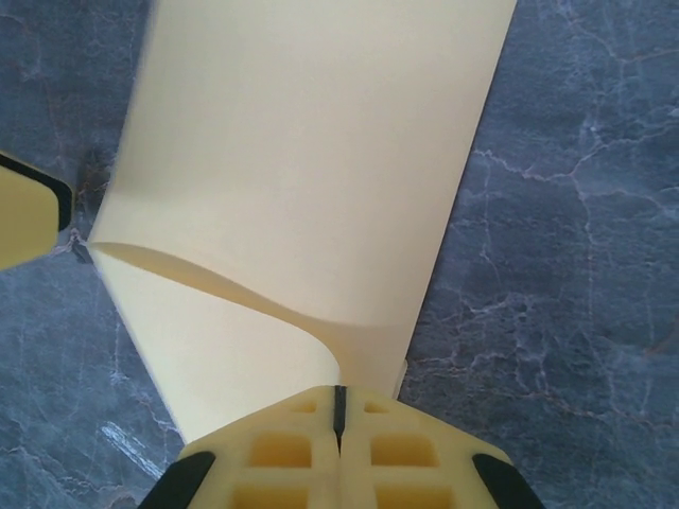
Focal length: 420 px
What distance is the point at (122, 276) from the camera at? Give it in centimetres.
The range from the camera to the point at (122, 276) is 14.4 centimeters.
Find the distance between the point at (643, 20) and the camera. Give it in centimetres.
The image puts the point at (643, 20) at a depth of 9.0 centimeters.
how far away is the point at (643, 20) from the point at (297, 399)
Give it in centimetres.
The distance separating the point at (297, 399) and the point at (643, 20) is roughly 11.0 centimeters.
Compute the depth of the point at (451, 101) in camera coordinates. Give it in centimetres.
In camera coordinates, the point at (451, 101) has a depth of 10.4 centimeters.
